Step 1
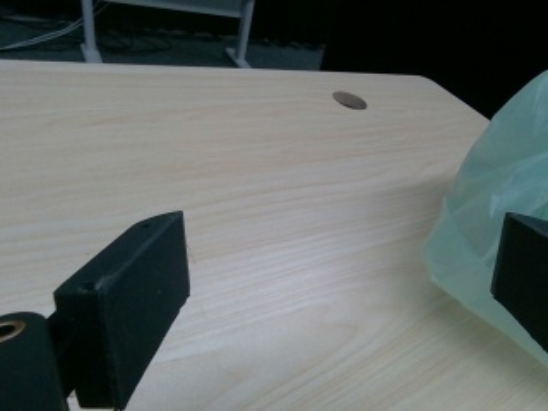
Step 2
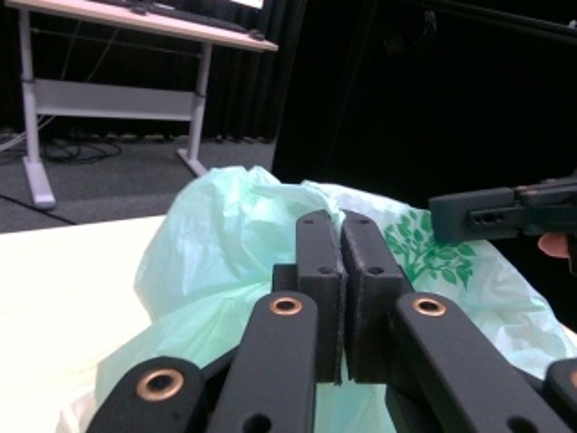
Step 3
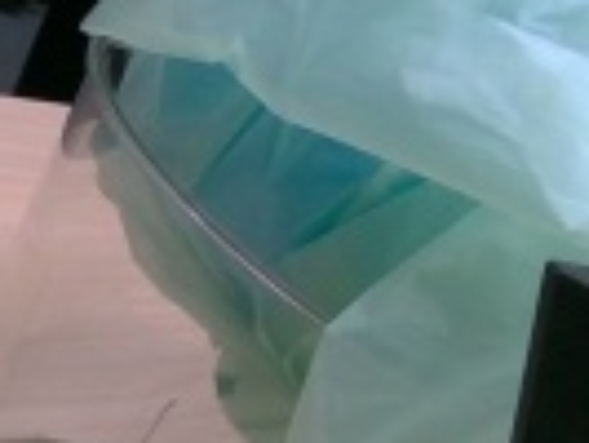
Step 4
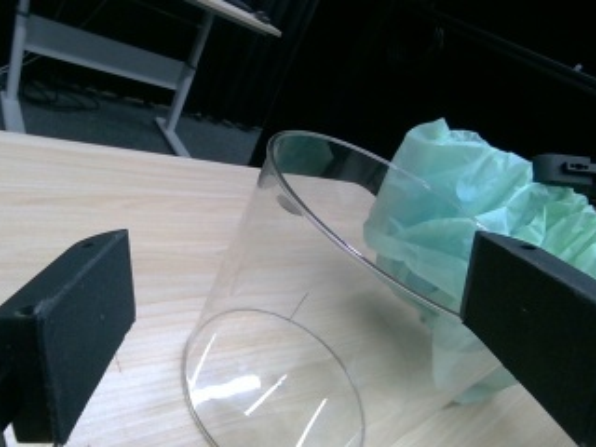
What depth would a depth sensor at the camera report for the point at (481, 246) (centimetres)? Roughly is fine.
10

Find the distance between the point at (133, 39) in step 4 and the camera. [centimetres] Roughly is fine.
199

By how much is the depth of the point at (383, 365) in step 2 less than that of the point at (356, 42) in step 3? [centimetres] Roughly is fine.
8

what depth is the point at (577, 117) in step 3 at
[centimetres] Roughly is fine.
15

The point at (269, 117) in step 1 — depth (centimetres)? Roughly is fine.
41

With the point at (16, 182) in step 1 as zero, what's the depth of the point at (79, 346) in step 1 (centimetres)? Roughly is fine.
-20

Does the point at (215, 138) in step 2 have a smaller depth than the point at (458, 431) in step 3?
No.

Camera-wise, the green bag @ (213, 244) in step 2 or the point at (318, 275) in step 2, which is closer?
point at (318, 275) in step 2

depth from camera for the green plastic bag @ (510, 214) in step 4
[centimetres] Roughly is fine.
32

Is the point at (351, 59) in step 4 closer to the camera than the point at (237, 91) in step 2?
Yes.

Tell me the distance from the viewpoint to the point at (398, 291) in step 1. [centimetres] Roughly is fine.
26

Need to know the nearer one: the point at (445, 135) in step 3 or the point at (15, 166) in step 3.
point at (445, 135) in step 3

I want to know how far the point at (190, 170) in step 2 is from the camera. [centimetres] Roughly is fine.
217

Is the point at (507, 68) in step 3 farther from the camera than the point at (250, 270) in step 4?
No.

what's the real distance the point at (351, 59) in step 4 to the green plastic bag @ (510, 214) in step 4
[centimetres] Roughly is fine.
142

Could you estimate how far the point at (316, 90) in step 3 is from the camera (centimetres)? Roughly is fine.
16

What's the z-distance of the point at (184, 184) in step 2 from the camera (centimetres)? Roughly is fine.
202

